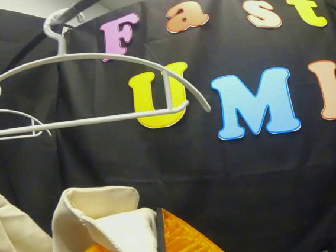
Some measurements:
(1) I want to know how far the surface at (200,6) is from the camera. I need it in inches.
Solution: 32.0 inches.
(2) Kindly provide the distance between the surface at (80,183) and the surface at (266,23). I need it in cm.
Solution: It's about 129.3 centimeters.
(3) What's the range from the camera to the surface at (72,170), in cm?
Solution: Roughly 87.7 centimeters from the viewpoint.
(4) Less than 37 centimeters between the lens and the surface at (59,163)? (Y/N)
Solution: N
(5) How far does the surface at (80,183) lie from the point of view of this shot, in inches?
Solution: I'd say 33.4 inches.
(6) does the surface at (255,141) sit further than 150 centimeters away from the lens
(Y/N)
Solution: N
